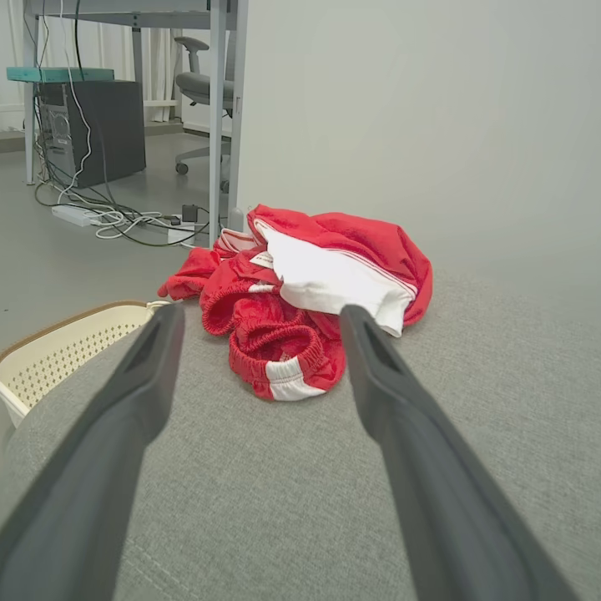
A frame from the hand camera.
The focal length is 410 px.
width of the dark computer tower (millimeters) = 491
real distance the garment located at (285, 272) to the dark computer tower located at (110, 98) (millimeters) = 2066
